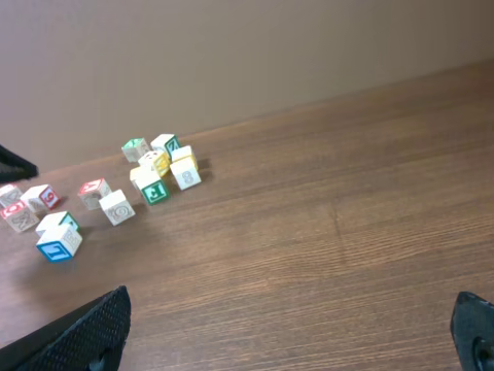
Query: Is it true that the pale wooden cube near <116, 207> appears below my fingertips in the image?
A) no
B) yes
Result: A
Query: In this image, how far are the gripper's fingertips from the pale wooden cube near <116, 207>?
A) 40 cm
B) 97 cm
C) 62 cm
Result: A
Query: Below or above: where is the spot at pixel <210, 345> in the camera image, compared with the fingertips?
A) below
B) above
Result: A
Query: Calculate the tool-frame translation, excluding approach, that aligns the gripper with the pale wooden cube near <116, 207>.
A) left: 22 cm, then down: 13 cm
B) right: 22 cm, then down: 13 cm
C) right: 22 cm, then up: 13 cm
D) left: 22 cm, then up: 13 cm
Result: A
